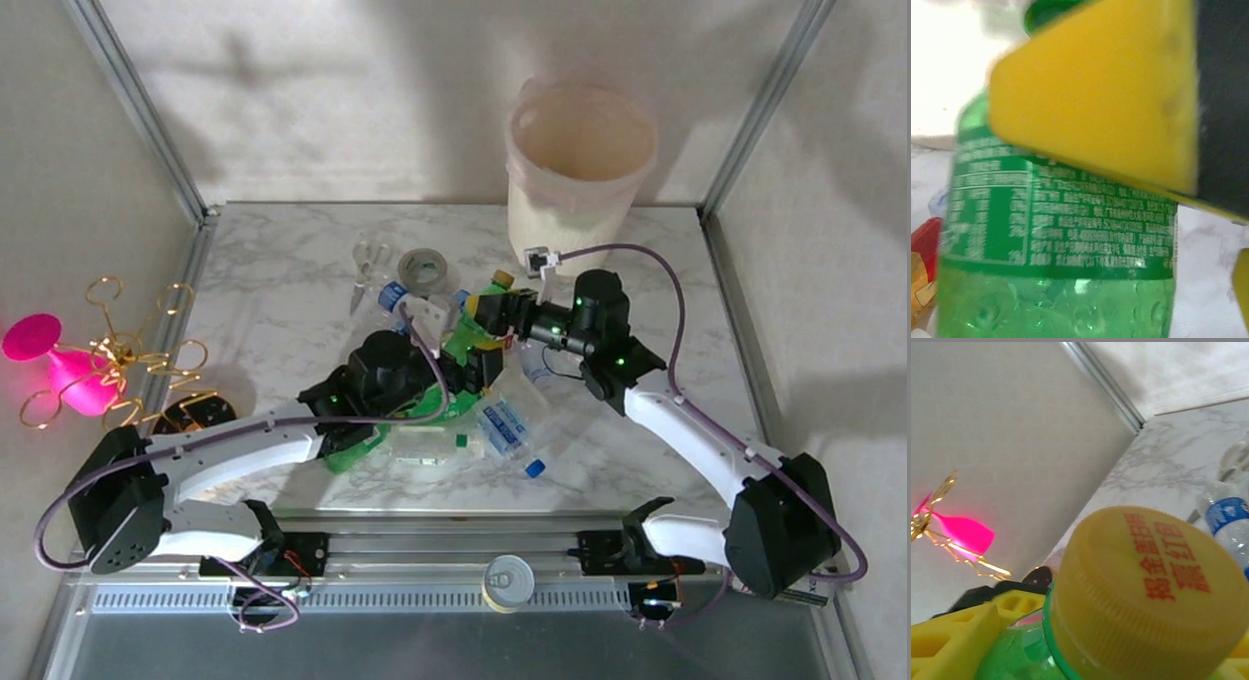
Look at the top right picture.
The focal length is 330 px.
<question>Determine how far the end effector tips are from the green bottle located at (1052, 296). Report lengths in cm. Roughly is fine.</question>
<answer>3 centimetres</answer>
